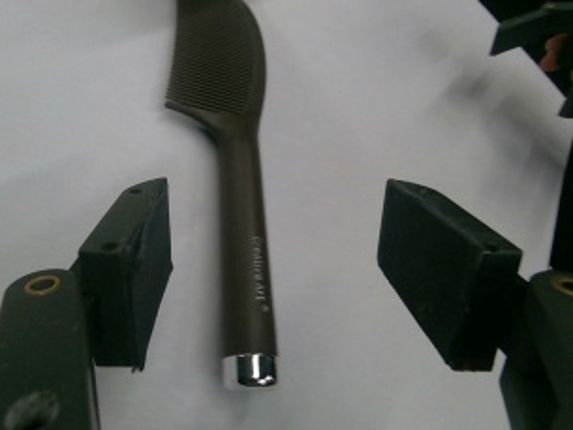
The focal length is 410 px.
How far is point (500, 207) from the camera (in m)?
0.30
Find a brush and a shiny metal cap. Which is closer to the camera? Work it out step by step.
Brush: pixel (216, 81), depth ≈ 19.7 cm
Shiny metal cap: pixel (250, 368), depth ≈ 13.2 cm
Depths: 13.2 < 19.7
Closer to the camera: shiny metal cap
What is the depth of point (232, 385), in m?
0.13
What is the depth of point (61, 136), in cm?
15.5
